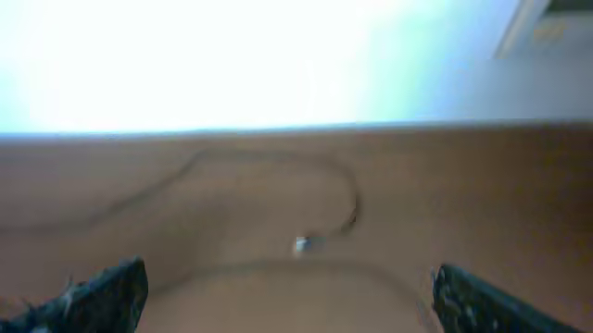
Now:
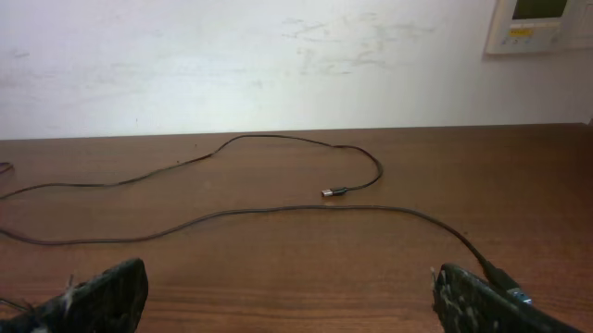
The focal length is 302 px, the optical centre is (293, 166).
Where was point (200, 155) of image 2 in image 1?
[168, 174]
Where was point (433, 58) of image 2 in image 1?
[435, 56]
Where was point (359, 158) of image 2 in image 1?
[338, 183]
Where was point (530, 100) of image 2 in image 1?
[542, 98]
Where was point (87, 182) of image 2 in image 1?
[51, 219]
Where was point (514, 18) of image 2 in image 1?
[547, 11]
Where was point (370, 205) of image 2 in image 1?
[342, 263]
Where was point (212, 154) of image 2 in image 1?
[181, 171]
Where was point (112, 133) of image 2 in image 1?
[70, 133]
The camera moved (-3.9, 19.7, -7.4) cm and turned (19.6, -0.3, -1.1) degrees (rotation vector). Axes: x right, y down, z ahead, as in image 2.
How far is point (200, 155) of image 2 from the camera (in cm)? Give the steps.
Match in image 1: (168, 174)
Lens distortion: small
Corrected for the turn = (168, 174) rotated by (-19.6, 0.3, 1.1) degrees = (160, 280)
Shift in y = 280 - 155 = 125 px
Pixels from centre = 280 - 166 = 114 px
Depth = (focal length * move down - pixels from centre * move ahead) / shift = (302 * 19.7 - 114 * (-7.4)) / 125 = (5949.4 - (-843.6)) / 125 = 6793 / 125 = 54.3 cm
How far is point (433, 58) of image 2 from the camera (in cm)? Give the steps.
Match in image 1: (435, 56)
Lens distortion: small
Corrected for the turn = (435, 56) rotated by (-19.6, 0.3, 1.1) degrees = (429, 166)
Shift in y = 166 - 58 = 108 px
Pixels from centre = 166 - 166 = 0 px
Depth = (focal length * move down - pixels from centre * move ahead) / shift = (302 * 19.7 - 0 * (-7.4)) / 108 = (5949.4 - 0) / 108 = 5949.4 / 108 = 55.1 cm
